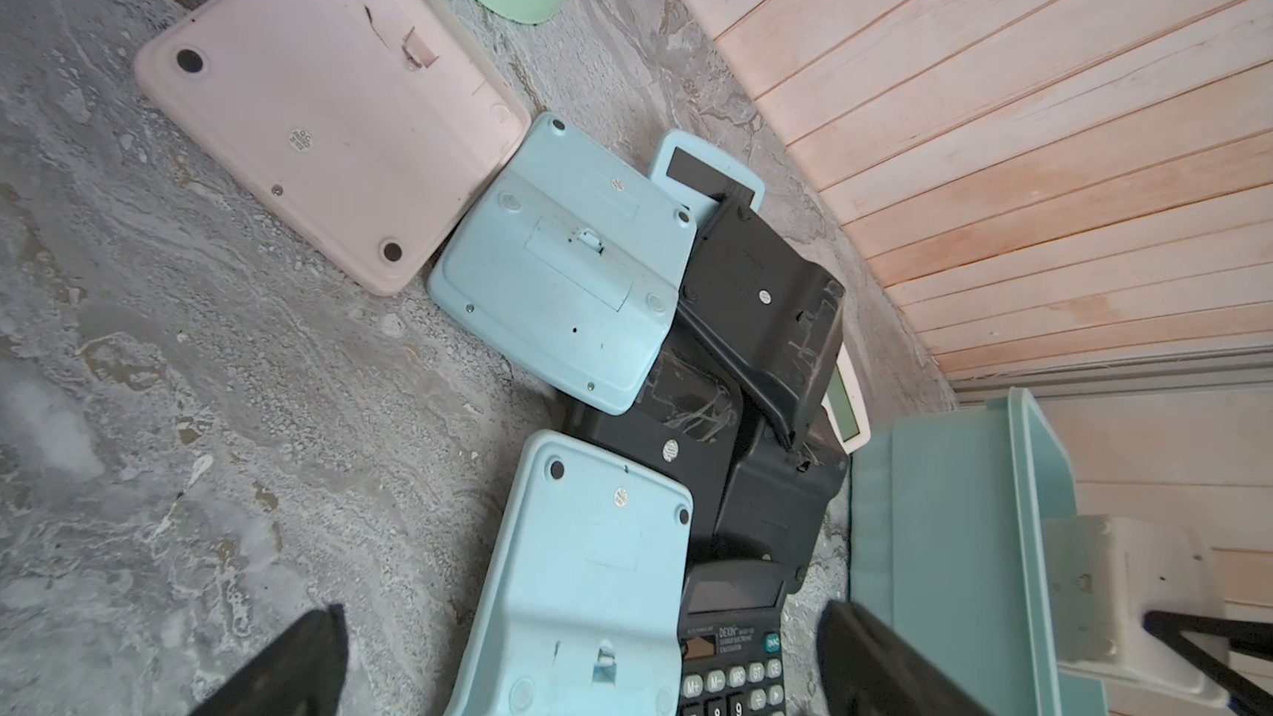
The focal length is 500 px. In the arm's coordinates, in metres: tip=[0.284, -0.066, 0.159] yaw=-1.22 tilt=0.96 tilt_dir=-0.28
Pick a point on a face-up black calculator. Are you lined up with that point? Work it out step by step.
Face-up black calculator: pixel (729, 678)
Going straight down, the gripper lands at: (349, 545)
Gap right in the picture: about 0.213 m
Gap up in the picture: about -0.083 m
Picture right, in the arm's axes = (cos(yaw), sin(yaw)) = (cos(-1.22), sin(-1.22)) = (0.344, -0.939)
Picture up, in the arm's axes = (-sin(yaw), cos(yaw)) = (0.939, 0.344)
Move = gap right * picture right + gap up * picture up = 0.213 * (0.344, -0.939) + (-0.083) * (0.939, 0.344) = (-0.005, -0.229) m
Goal = tip + move = (0.284, -0.066) + (-0.005, -0.229) = (0.279, -0.295) m
Distance to move = sqrt((-0.005)^2 + (-0.229)^2) = 0.229 m
Lined up (within 0.02 m)? 0.229 >= 0.02, so no
